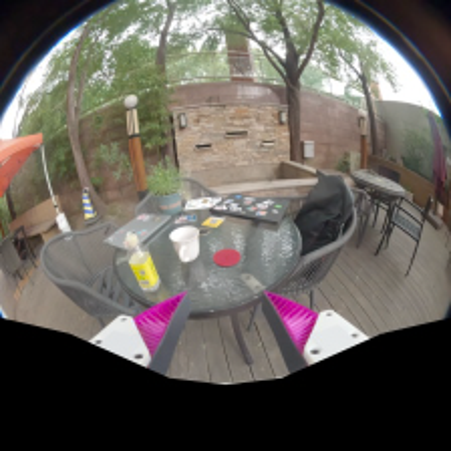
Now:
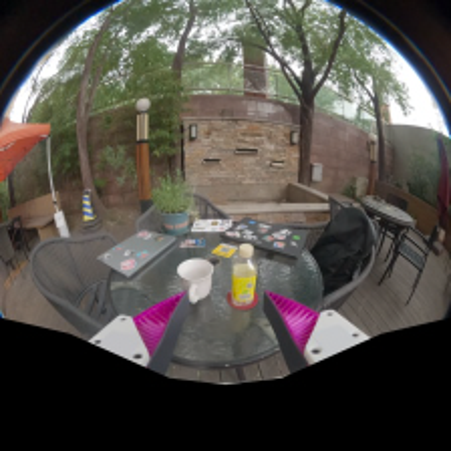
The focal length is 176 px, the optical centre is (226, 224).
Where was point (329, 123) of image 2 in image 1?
[317, 101]
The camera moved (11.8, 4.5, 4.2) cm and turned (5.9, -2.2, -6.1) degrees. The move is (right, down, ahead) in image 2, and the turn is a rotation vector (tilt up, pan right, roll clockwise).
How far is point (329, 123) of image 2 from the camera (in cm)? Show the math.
Same point in image 1: (317, 101)
Lens distortion: too large to triangulate
Depth by eye ≈ 323.6 cm
